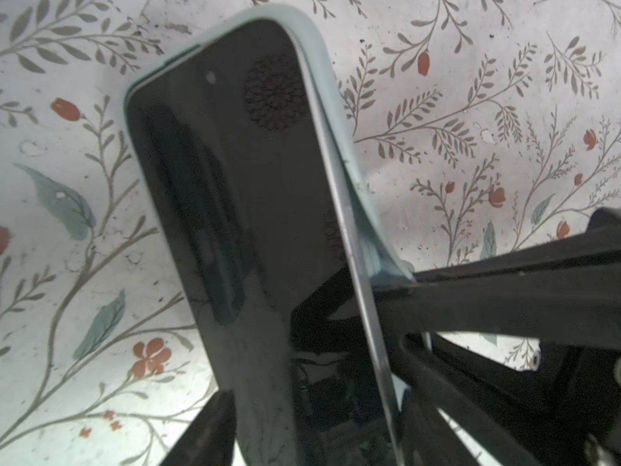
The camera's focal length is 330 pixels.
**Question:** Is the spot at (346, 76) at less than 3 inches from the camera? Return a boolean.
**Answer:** false

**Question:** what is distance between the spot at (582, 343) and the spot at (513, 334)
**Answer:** 0.5 inches

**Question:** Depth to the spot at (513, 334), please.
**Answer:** 3.1 inches

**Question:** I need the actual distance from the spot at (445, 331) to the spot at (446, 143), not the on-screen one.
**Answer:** 4.5 inches

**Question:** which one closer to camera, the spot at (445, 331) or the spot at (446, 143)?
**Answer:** the spot at (445, 331)

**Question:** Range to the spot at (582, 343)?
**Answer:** 2.8 inches

